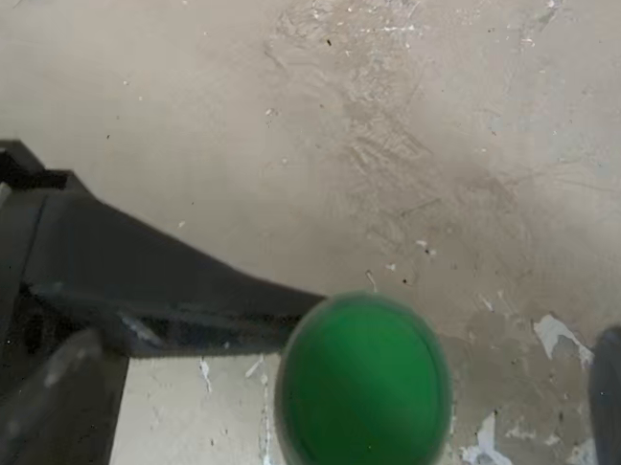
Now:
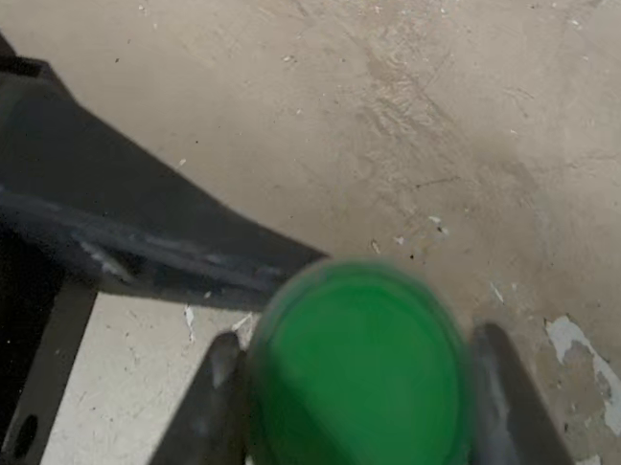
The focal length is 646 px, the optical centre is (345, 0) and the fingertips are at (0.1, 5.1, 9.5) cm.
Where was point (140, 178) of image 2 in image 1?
[163, 255]
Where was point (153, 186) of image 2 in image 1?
[174, 260]
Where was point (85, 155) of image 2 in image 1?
[121, 246]
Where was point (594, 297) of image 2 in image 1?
[573, 292]
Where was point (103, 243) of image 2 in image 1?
[141, 315]
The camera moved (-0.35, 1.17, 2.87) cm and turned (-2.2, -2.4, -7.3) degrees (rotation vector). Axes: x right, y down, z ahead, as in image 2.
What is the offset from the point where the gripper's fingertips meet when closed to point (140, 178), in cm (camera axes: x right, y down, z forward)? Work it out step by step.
Same point in image 1: (163, 255)
Lens distortion: small, but non-square pixels can throw off triangulation
Estimated depth ≈ 11.4 cm
Right of the camera ≈ -3.6 cm
Down from the camera ≈ 2.9 cm
Offset = (right, down, depth) - fingertips = (-3.6, 2.9, 11.4) - (0.1, 5.1, 9.5) = (-3.7, -2.2, 1.9) cm
Would closing now pinch that exact spot? no
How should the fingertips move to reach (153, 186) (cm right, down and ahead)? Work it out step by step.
Same point in image 1: (174, 260)
Lens distortion: small, but non-square pixels can throw off triangulation
Estimated depth ≈ 11.4 cm
Right of the camera ≈ -3.4 cm
Down from the camera ≈ 3.1 cm
Offset = (right, down, depth) - fingertips = (-3.4, 3.1, 11.4) - (0.1, 5.1, 9.5) = (-3.5, -2.0, 1.9) cm
Would closing now pinch that exact spot? no
